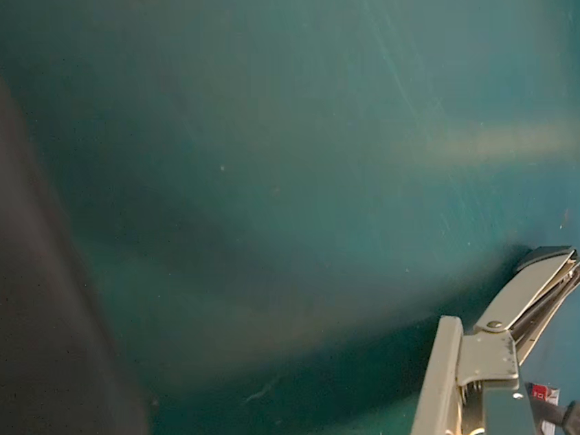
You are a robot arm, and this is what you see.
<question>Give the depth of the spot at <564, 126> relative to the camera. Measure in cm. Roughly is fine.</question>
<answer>Roughly 32 cm.</answer>
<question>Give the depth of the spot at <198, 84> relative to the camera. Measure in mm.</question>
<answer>Roughly 109 mm.</answer>
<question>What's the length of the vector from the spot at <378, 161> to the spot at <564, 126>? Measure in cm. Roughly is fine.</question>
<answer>Roughly 25 cm.</answer>
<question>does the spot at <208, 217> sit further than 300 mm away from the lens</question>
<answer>No.</answer>
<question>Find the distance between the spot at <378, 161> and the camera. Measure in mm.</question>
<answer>Roughly 156 mm.</answer>
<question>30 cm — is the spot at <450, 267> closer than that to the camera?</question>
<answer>Yes.</answer>
